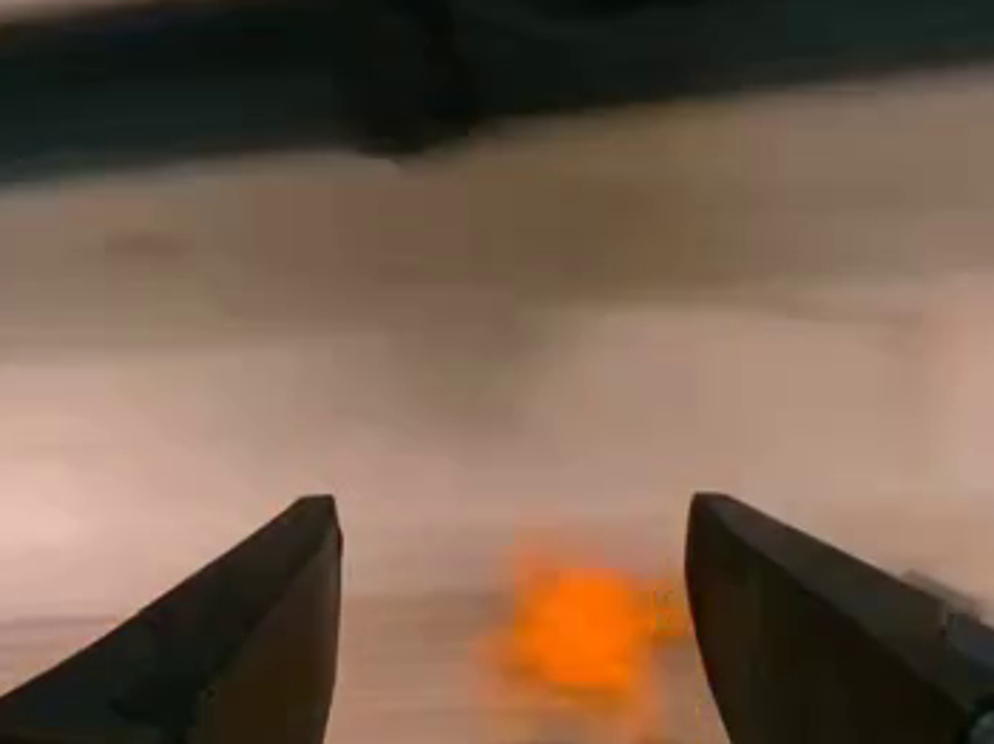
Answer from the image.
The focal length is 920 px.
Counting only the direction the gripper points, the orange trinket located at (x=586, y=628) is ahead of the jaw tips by 7 millimeters.
